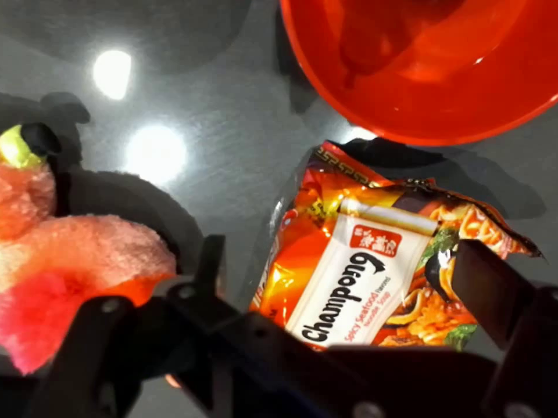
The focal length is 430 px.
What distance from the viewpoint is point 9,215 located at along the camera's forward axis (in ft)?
0.671

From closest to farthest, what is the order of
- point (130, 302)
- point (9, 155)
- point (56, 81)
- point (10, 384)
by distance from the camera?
point (130, 302) < point (9, 155) < point (56, 81) < point (10, 384)

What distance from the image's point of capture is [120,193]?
0.868ft

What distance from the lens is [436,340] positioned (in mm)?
266

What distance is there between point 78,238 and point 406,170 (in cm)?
18.9

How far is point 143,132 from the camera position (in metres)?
0.247

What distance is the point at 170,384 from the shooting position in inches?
13.39

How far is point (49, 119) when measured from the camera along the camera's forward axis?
0.244 metres

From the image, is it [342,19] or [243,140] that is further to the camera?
[243,140]

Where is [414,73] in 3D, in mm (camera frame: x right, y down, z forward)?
(69, -70, 221)

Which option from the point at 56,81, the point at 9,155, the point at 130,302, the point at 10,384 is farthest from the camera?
the point at 10,384

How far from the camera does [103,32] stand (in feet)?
0.733

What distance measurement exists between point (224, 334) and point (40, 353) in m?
0.154

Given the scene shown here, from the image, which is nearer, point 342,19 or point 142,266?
point 342,19

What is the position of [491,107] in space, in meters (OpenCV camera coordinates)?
(0.098, -0.047, 0.200)

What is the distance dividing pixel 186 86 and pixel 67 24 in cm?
6.8

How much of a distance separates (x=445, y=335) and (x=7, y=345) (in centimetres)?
24.0

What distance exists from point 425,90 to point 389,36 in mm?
32

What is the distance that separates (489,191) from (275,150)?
0.132 m

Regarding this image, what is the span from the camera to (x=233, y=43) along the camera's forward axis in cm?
22.6

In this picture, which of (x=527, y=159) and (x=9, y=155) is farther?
(x=527, y=159)

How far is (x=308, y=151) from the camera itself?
0.827 ft

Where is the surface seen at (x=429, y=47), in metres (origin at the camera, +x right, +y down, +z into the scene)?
(0.075, -0.081, 0.217)
